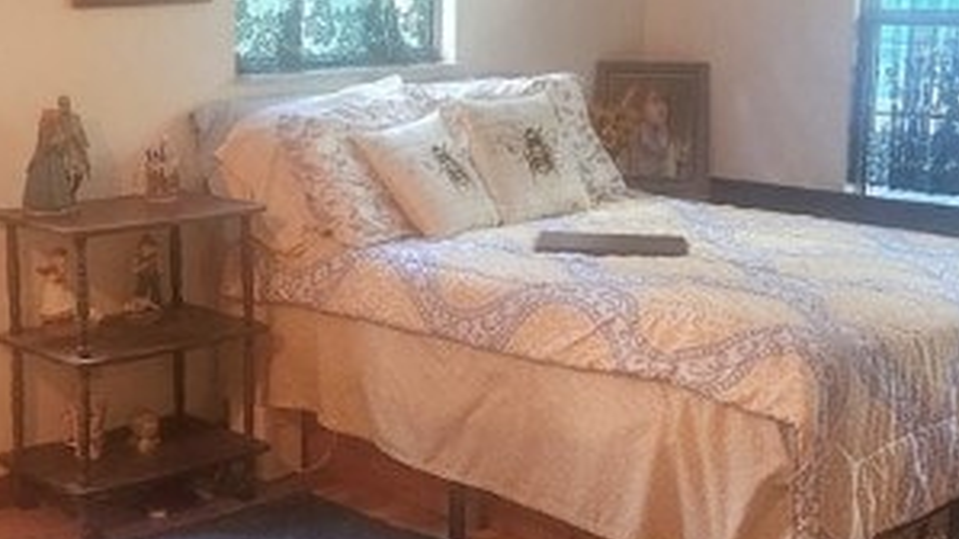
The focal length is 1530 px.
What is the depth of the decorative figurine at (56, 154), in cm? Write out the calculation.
Edge pixels: (68, 98), (37, 211)
Real size ~ 31.1 cm
Apparent size = sqrt((68 - 37)**2 + (211 - 98)**2) = 117 px
Depth = focal length * real size / apparent size = 1530 * 31.1 / 117 = 406.7 cm
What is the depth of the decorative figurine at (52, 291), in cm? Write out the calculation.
Edge pixels: (54, 248), (54, 325)
Real size ~ 21.3 cm
Apparent size = 325 - 248 = 77 px
Depth = focal length * real size / apparent size = 1530 * 21.3 / 77 = 423.2 cm
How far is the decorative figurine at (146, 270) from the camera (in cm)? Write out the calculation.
Edge pixels: (148, 234), (148, 316)
Real size ~ 23.7 cm
Apparent size = 316 - 234 = 82 px
Depth = focal length * real size / apparent size = 1530 * 23.7 / 82 = 442.2 cm
